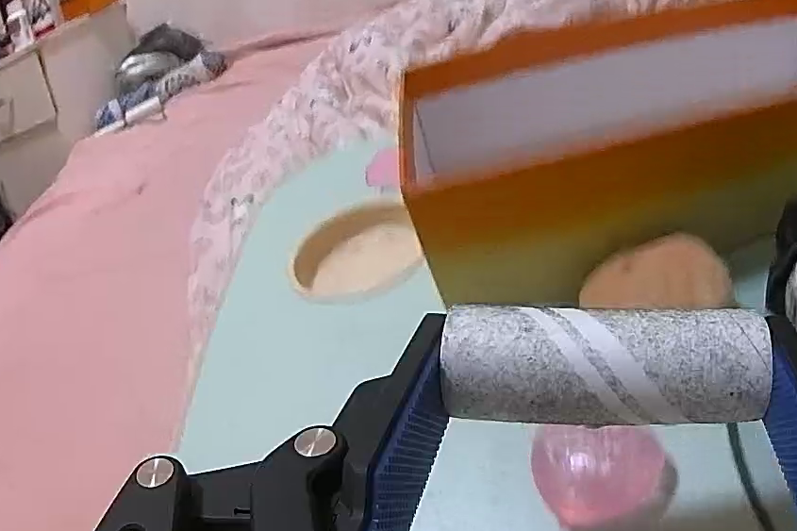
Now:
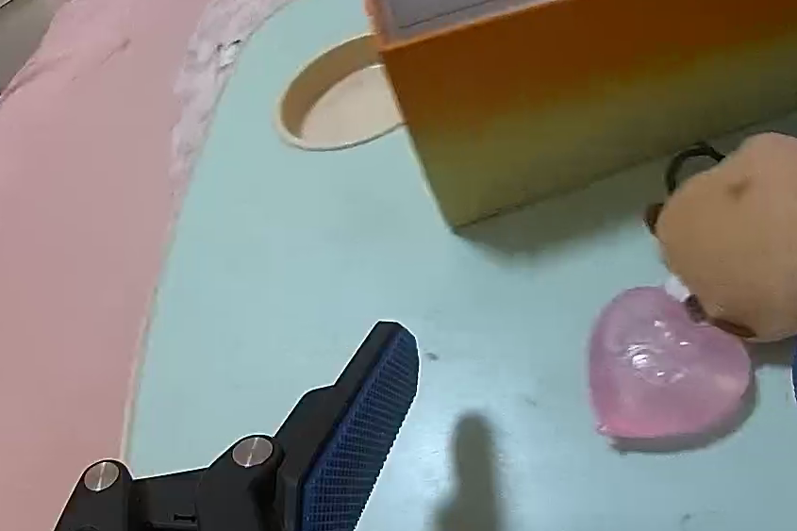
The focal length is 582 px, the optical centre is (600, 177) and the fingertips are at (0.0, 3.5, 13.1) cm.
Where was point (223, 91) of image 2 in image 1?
[241, 246]
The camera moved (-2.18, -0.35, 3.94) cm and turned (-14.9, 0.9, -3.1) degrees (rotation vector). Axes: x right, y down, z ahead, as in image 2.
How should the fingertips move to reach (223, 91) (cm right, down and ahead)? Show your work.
In image 1: (241, 246)
Lens distortion: too large to triangulate
Depth by eye ~ 24.4 cm
Right of the camera ~ -18.9 cm
Down from the camera ~ -4.3 cm
Offset = (right, down, depth) - fingertips = (-18.9, -4.3, 24.4) - (0.0, 3.5, 13.1) = (-18.9, -7.8, 11.3) cm
Between the fingers? no
